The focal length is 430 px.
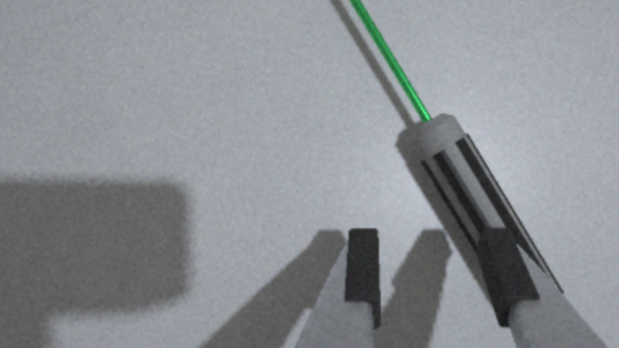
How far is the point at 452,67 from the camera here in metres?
0.15

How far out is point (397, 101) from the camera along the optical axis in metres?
0.15

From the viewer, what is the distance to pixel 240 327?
0.14 m

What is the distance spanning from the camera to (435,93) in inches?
5.76

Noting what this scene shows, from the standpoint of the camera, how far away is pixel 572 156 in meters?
0.15

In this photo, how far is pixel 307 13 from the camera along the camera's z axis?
14.7 cm

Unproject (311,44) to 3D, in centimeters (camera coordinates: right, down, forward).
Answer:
(0.2, -4.4, 14.7)

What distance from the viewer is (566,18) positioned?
14.9 centimetres

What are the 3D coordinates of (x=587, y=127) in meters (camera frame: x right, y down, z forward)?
(0.102, -0.017, 0.146)

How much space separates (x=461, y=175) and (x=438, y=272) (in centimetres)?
3.6

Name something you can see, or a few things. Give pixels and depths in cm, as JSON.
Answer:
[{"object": "screwdriver", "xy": [441, 140], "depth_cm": 12.8}]

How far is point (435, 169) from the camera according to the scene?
132 millimetres
